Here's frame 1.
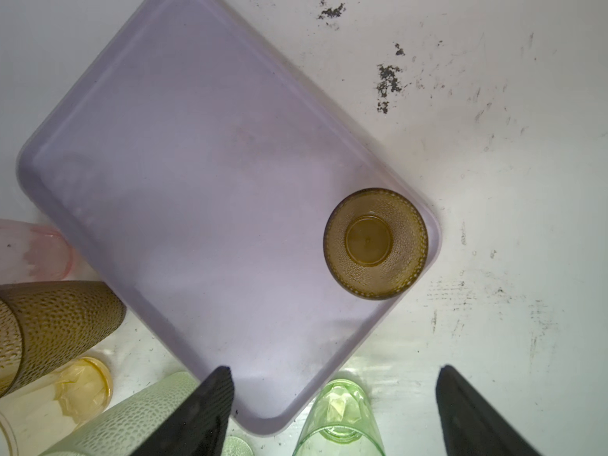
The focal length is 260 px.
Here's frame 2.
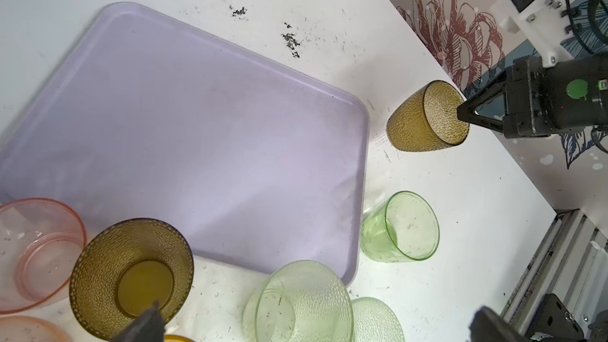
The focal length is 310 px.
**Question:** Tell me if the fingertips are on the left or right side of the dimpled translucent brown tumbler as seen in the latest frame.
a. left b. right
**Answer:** a. left

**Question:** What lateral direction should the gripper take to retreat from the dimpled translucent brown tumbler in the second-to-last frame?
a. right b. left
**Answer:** a. right

